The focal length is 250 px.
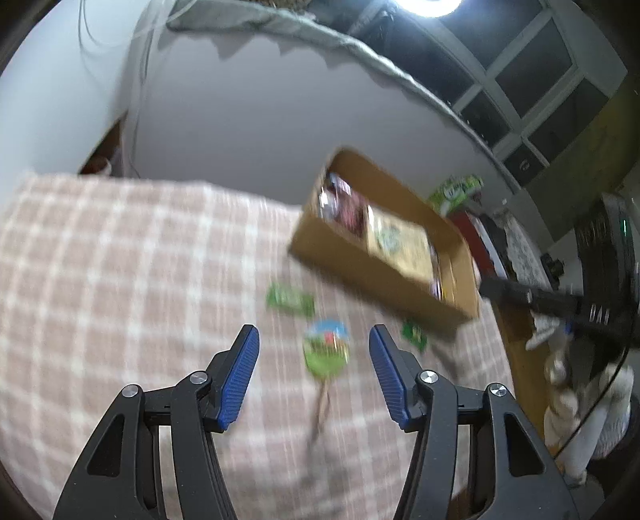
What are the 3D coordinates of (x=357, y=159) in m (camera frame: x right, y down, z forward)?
(0.059, -0.149, 0.320)

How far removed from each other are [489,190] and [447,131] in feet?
1.56

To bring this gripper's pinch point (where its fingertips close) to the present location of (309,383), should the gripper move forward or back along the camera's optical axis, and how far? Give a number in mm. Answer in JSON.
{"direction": "forward", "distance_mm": 64}

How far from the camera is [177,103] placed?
17.65 inches

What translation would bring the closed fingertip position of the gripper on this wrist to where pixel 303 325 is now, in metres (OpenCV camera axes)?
(-0.010, 0.019, 0.091)

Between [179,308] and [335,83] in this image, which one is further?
[335,83]

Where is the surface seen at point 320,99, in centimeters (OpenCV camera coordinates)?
(1.3, -42.8, 52.9)

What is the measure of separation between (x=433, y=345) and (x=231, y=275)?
26.6 centimetres

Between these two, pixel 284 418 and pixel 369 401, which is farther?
pixel 369 401

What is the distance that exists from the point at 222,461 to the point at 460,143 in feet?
3.23

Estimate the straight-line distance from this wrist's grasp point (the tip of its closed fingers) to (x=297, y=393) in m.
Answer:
0.09

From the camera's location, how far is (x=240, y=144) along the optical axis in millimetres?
610

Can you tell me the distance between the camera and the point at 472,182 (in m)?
0.79

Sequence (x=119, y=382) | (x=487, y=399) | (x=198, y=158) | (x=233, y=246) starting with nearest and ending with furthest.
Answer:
(x=487, y=399) → (x=119, y=382) → (x=233, y=246) → (x=198, y=158)

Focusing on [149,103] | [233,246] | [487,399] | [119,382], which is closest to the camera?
[487,399]

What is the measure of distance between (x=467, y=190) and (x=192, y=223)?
0.95 metres

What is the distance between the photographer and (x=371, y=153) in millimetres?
709

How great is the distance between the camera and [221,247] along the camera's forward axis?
219 millimetres

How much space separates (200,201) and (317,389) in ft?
0.70

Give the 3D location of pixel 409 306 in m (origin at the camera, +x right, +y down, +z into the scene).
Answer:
(0.108, 0.047, 0.268)

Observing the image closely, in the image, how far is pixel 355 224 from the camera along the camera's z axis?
23.3cm

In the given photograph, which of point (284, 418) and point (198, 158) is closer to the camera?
point (284, 418)

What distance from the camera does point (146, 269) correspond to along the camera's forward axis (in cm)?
17.3

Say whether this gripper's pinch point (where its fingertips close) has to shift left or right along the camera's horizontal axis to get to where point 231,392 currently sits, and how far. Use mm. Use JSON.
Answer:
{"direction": "left", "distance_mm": 29}

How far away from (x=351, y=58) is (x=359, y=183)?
38.8cm

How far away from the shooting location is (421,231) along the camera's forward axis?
1.007ft

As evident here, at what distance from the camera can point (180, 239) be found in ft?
0.66
